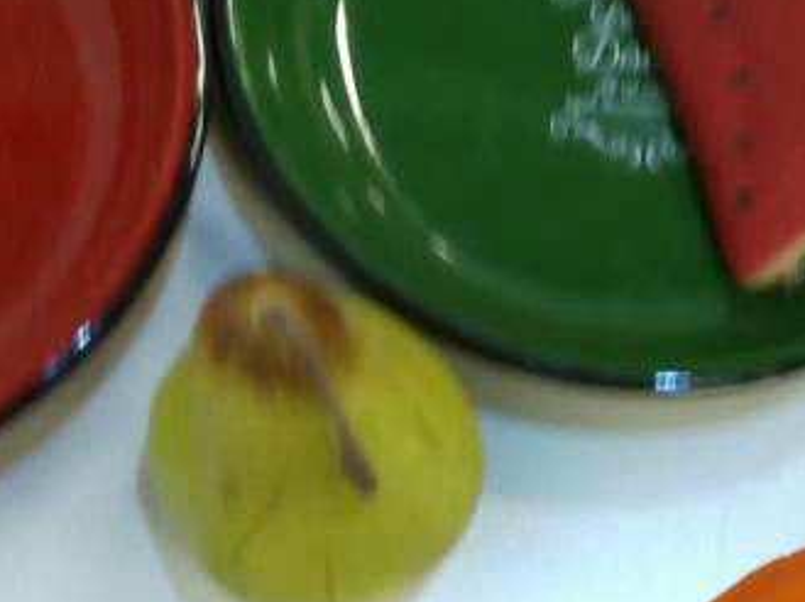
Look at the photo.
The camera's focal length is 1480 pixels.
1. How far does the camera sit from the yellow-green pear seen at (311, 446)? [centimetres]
30.7 centimetres
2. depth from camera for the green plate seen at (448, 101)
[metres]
0.412 metres
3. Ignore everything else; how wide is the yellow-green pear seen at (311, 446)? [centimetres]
7.2 centimetres
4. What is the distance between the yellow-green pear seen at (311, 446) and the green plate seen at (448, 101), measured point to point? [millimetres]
145 millimetres
